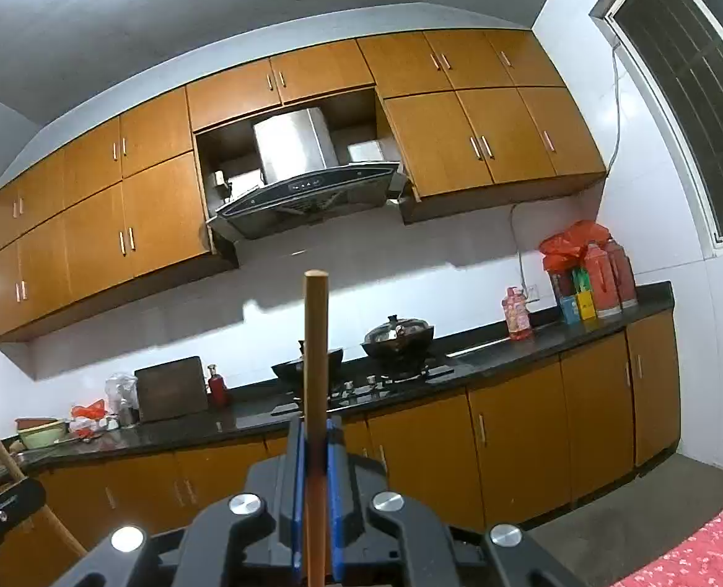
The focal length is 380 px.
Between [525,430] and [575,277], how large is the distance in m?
0.959

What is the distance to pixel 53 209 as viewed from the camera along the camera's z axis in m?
1.553

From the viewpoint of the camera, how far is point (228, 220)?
1.572 metres

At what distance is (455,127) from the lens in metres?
1.658

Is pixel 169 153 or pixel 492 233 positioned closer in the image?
pixel 169 153

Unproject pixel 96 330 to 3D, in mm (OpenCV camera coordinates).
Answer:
(-1566, 187, 1865)

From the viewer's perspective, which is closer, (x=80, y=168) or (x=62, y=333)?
(x=80, y=168)

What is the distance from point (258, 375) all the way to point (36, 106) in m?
2.186

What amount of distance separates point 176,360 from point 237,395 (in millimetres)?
386

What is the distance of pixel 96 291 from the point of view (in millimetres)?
1517

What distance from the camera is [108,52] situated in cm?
145.4

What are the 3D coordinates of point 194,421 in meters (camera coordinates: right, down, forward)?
(-0.761, 0.581, 1.550)

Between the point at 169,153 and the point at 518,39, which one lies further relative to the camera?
the point at 518,39

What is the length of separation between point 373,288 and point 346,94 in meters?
0.990

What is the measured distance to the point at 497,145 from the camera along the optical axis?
165.6 cm

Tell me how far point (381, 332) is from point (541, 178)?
108.9 centimetres

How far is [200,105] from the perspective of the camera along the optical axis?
1.631 meters

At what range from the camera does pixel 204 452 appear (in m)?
1.250

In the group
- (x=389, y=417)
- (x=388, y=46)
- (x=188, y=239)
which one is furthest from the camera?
(x=388, y=46)

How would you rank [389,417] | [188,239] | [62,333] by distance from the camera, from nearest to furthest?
[389,417] < [188,239] < [62,333]

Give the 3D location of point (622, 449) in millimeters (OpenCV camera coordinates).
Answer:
(1205, 642, 1313)

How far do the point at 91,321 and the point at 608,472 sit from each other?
287.7cm

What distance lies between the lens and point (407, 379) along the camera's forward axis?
4.746 feet
